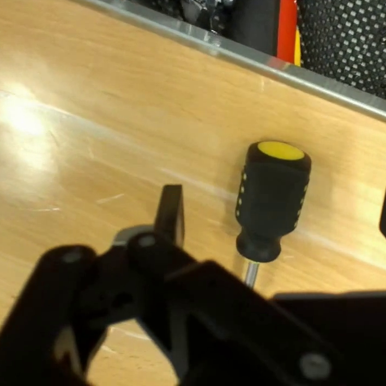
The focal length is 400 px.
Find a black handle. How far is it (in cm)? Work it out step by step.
Pixel: (273, 195)
Edge pixels: (235, 208), (297, 220)
Size in pixels = √((297 - 235)² + (220 - 208)²) = 63 px
True size ≈ 3.2 cm
Depth = focal length · true size / size in pixels = 400 · 3.2 / 63 = 20.3 cm
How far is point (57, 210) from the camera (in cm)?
25.1
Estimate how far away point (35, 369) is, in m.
0.072
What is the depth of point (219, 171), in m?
0.225
